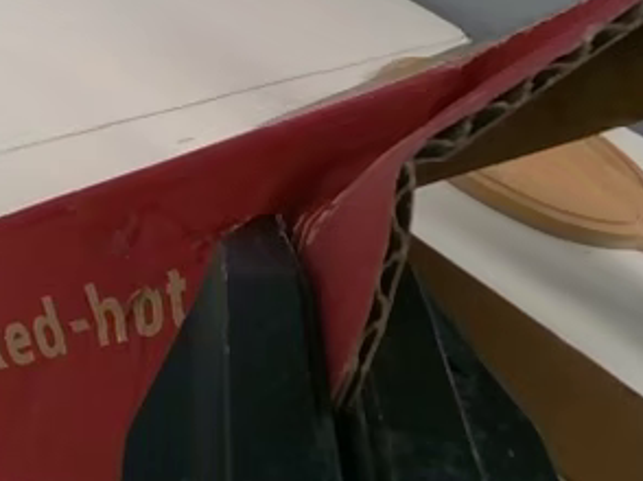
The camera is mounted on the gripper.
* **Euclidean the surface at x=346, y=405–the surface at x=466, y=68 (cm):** 3.8
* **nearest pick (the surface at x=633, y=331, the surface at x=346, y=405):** surface at x=346, y=405
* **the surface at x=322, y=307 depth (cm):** 7.3
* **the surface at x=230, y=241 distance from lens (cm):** 8.4
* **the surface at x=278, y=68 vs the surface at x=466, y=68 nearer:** surface at x=466, y=68
